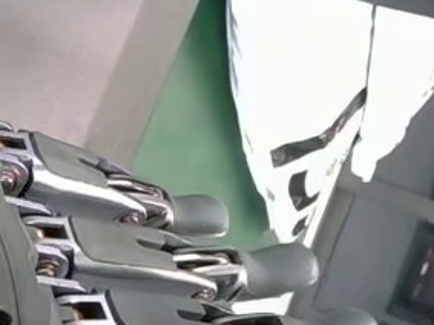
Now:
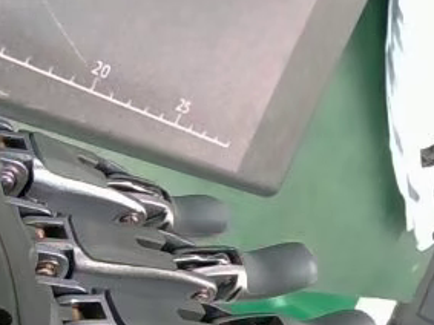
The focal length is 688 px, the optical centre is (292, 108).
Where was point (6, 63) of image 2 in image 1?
out of view
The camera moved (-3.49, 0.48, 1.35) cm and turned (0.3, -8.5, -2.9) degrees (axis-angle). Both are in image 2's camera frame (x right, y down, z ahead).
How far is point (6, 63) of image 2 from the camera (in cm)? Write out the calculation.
Match in image 1: out of view, so can't triangulate
Depth ≈ 22.9 cm
